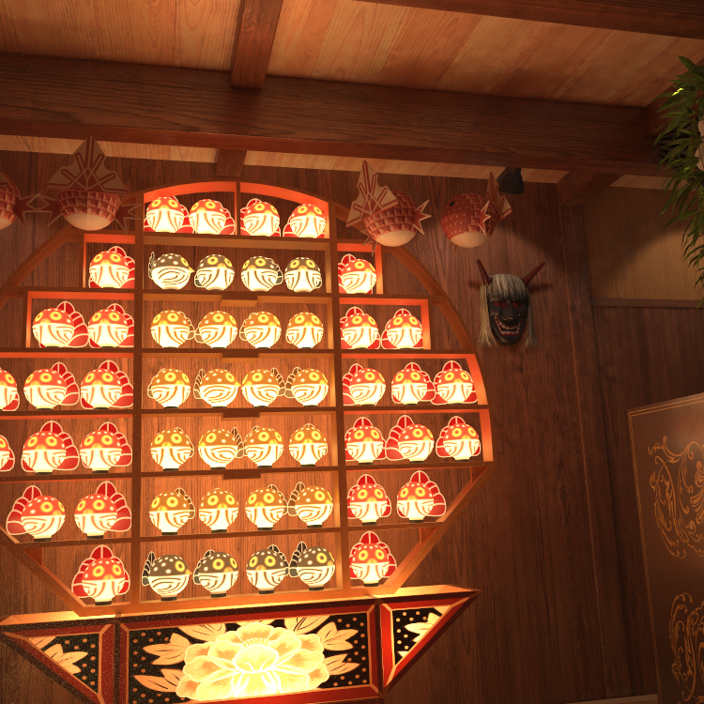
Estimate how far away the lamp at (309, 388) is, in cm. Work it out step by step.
Endpoints: (285, 386), (329, 386)
Actual size ≈ 16.5 cm
Size in pixels = 329 - 285 = 44 px
Focal length ≈ 830 px
Depth = focal length × actual size / size in pixels = 830 × 16.5 / 44 = 311.2 cm
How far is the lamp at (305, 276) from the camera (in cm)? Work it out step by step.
Endpoints: (283, 275), (321, 275)
Actual size ≈ 14.5 cm
Size in pixels = 321 - 283 = 38 px
Depth = focal length × actual size / size in pixels = 830 × 14.5 / 38 = 316.7 cm
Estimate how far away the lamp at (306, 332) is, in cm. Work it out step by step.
Endpoints: (286, 331), (323, 331)
Actual size ≈ 14.4 cm
Size in pixels = 323 - 286 = 37 px
Depth = focal length × actual size / size in pixels = 830 × 14.4 / 37 = 323.0 cm
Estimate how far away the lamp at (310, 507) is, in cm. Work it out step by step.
Endpoints: (291, 491), (330, 514)
Actual size ≈ 16.5 cm
Size in pixels = √((330 - 291)² + (514 - 491)²) = 45 px
Depth = focal length × actual size / size in pixels = 830 × 16.5 / 45 = 304.3 cm
